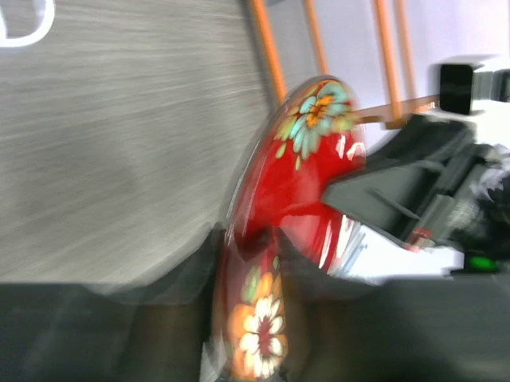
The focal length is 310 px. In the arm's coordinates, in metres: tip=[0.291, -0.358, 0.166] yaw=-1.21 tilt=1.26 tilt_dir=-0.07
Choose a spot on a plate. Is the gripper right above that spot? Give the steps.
Plate: pixel (307, 159)
Where the gripper would land: (94, 236)
Gap right in the image ≈ 0.034 m
Gap up in the image ≈ 0.040 m
Image right, in the arm's axes = (cos(yaw), sin(yaw)) = (cos(-1.21), sin(-1.21)) = (0.353, -0.936)
Image up, in the arm's axes = (-sin(yaw), cos(yaw)) = (0.936, 0.353)
Move = gap right × image right + gap up × image up = 0.034 × (0.353, -0.936) + 0.040 × (0.936, 0.353) = (0.049, -0.018) m
Goal = tip + move = (0.291, -0.358) + (0.049, -0.018) = (0.340, -0.376) m
Length of the move = √(0.049² + (-0.018)²) = 0.052 m
Lined up (within 0.02 m)? 0.052 ≥ 0.02, so no
